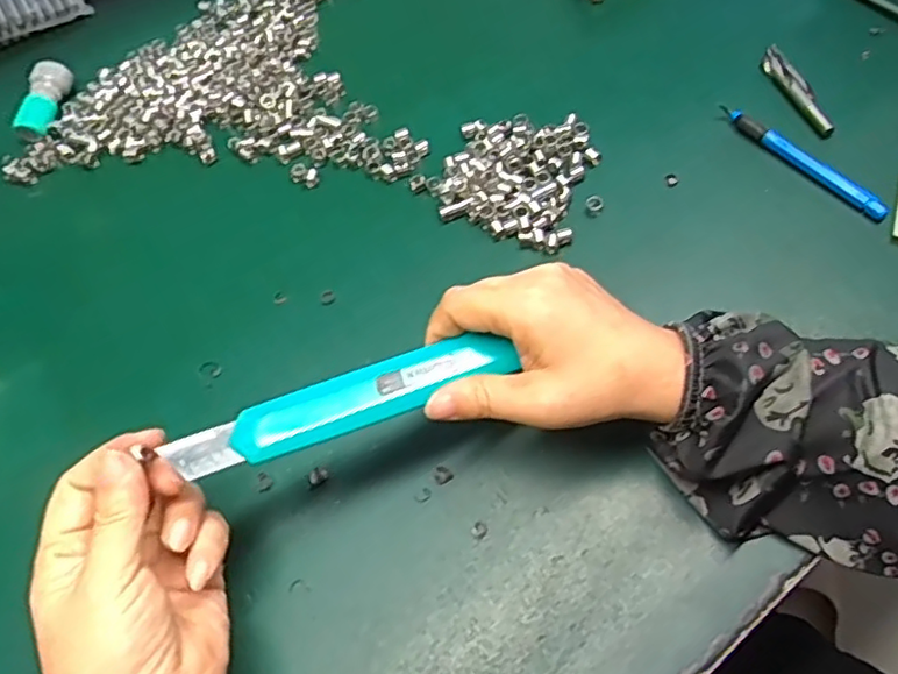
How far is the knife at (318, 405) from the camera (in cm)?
30.4
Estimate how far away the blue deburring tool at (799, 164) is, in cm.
43.4
